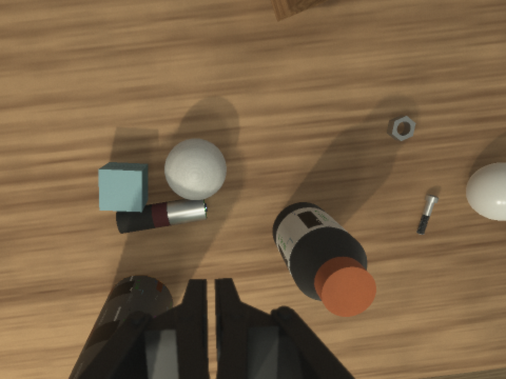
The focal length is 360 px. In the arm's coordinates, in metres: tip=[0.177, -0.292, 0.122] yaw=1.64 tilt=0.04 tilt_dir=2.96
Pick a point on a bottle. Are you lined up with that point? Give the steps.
Bottle: pixel (324, 259)
Where the gripper would land: (206, 203)
Error right in the image: about 0.066 m
Error up in the image: about -0.012 m
Image right, in the arm's axes = (cos(yaw), sin(yaw)) = (cos(1.64), sin(1.64)) = (-0.069, 0.998)
Image up, in the arm's axes = (-sin(yaw), cos(yaw)) = (-0.998, -0.069)
Move = error right * image right + error up * image up = 0.066 * (-0.069, 0.998) + (-0.012) * (-0.998, -0.069) = (0.007, 0.067) m
New position = tip + move = (0.177, -0.292) + (0.007, 0.067) = (0.184, -0.225) m
Distance to move = sqrt(0.007^2 + 0.067^2) = 0.067 m
Lined up (within 0.02 m)? 0.067 >= 0.02, so no
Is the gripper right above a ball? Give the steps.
Ball: pixel (195, 168)
Where the gripper would land: (206, 203)
Error right in the image: about -0.007 m
Error up in the image: about 0.036 m
Image right, in the arm's axes = (cos(yaw), sin(yaw)) = (cos(1.64), sin(1.64)) = (-0.069, 0.998)
Image up, in the arm's axes = (-sin(yaw), cos(yaw)) = (-0.998, -0.069)
Move = error right * image right + error up * image up = -0.007 * (-0.069, 0.998) + 0.036 * (-0.998, -0.069) = (-0.035, -0.009) m
New position = tip + move = (0.177, -0.292) + (-0.035, -0.009) = (0.142, -0.301) m
Distance to move = sqrt((-0.035)^2 + (-0.009)^2) = 0.036 m
Lined up (within 0.02 m)? 0.036 >= 0.02, so no
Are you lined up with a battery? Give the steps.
Battery: pixel (161, 215)
Where the gripper would land: (206, 203)
Error right in the image: about -0.032 m
Error up in the image: about -0.003 m
Image right, in the arm's axes = (cos(yaw), sin(yaw)) = (cos(1.64), sin(1.64)) = (-0.069, 0.998)
Image up, in the arm's axes = (-sin(yaw), cos(yaw)) = (-0.998, -0.069)
Move = error right * image right + error up * image up = -0.032 * (-0.069, 0.998) + (-0.003) * (-0.998, -0.069) = (0.005, -0.032) m
New position = tip + move = (0.177, -0.292) + (0.005, -0.032) = (0.182, -0.324) m
Distance to move = sqrt(0.005^2 + (-0.032)^2) = 0.032 m
Lined up (within 0.02 m)? 0.032 >= 0.02, so no
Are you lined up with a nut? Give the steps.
Nut: pixel (406, 131)
Where the gripper would land: (206, 203)
Error right in the image: about 0.150 m
Error up in the image: about 0.054 m
Image right, in the arm's axes = (cos(yaw), sin(yaw)) = (cos(1.64), sin(1.64)) = (-0.069, 0.998)
Image up, in the arm's axes = (-sin(yaw), cos(yaw)) = (-0.998, -0.069)
Move = error right * image right + error up * image up = 0.150 * (-0.069, 0.998) + 0.054 * (-0.998, -0.069) = (-0.064, 0.146) m
New position = tip + move = (0.177, -0.292) + (-0.064, 0.146) = (0.113, -0.146) m
Distance to move = sqrt((-0.064)^2 + 0.146^2) = 0.159 m
Lined up (within 0.02 m)? 0.159 >= 0.02, so no
